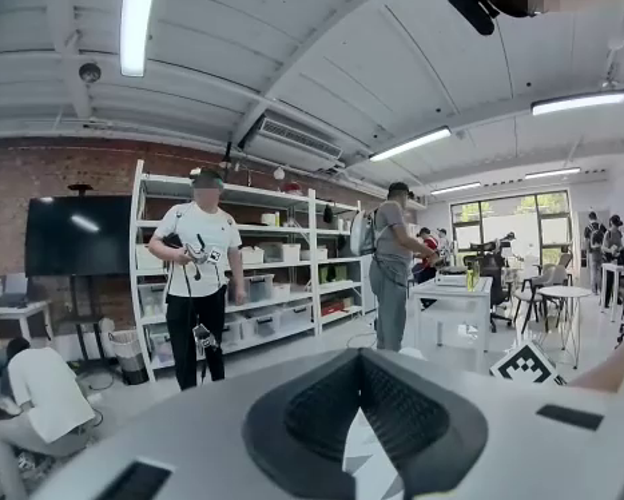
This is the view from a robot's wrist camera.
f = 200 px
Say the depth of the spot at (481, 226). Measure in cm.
It's about 422cm away.
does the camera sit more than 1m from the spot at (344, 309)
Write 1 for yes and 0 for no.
1
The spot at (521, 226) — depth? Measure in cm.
I'd estimate 337cm.
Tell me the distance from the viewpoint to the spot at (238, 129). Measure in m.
2.40m or so.
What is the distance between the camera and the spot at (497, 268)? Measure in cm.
Close to 171cm.
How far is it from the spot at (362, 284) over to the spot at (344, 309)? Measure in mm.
The distance is about 518mm.
